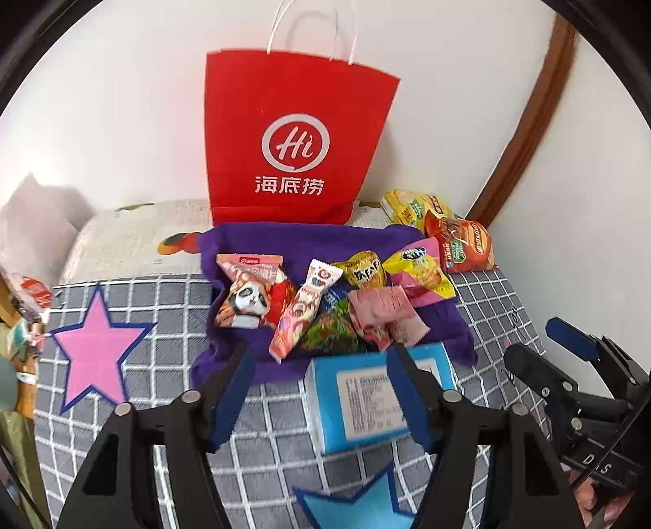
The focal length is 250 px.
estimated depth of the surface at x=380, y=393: 21.3 cm
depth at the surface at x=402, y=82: 31.8 cm
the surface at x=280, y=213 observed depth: 36.2 cm
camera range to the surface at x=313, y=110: 24.0 cm
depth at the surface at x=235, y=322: 25.9 cm
